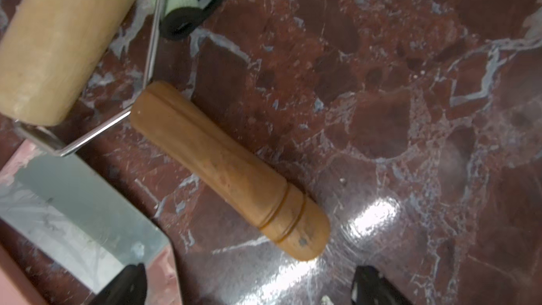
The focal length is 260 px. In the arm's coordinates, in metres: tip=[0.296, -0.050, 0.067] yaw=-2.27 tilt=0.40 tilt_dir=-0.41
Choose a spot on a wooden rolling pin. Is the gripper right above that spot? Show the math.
Wooden rolling pin: pixel (270, 202)
Going straight down, the gripper lands at: (258, 227)
Error right in the picture ≈ 0.005 m
Error up in the picture ≈ 0.012 m
Picture right, in the arm's axes = (cos(yaw), sin(yaw)) = (cos(-2.27), sin(-2.27)) = (-0.644, -0.765)
Picture up, in the arm's axes = (-sin(yaw), cos(yaw)) = (0.765, -0.644)
Move = error right × picture right + error up × picture up = 0.005 × (-0.644, -0.765) + 0.012 × (0.765, -0.644) = (0.006, -0.012) m
New position = tip + move = (0.296, -0.050) + (0.006, -0.012) = (0.302, -0.062) m
Length of the move = √(0.006² + (-0.012)²) = 0.013 m
Lined up (within 0.02 m)? 0.013 < 0.02, so yes
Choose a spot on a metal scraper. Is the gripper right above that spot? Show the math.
Metal scraper: pixel (50, 197)
Going straight down, the gripper lands at: (258, 227)
Error right in the picture ≈ -0.128 m
Error up in the picture ≈ 0.003 m
Picture right, in the arm's axes = (cos(yaw), sin(yaw)) = (cos(-2.27), sin(-2.27)) = (-0.644, -0.765)
Picture up, in the arm's axes = (-sin(yaw), cos(yaw)) = (0.765, -0.644)
Move = error right × picture right + error up × picture up = -0.128 × (-0.644, -0.765) + 0.003 × (0.765, -0.644) = (0.085, 0.096) m
New position = tip + move = (0.296, -0.050) + (0.085, 0.096) = (0.381, 0.046) m
Length of the move = √(0.085² + 0.096²) = 0.128 m
Lined up (within 0.02 m)? 0.128 ≥ 0.02, so no
